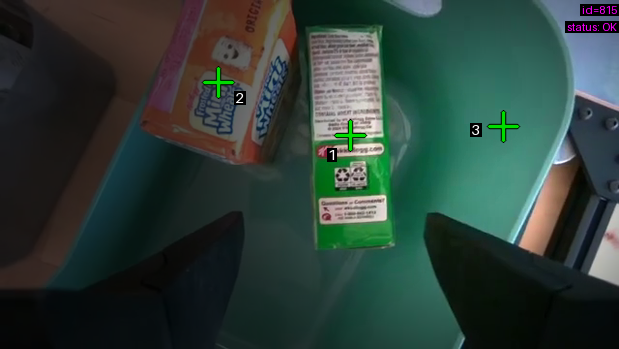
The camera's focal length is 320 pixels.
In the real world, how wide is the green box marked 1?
4 centimetres
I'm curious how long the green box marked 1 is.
12 centimetres
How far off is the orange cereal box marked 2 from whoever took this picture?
12 centimetres
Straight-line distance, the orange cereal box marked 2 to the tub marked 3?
13 centimetres
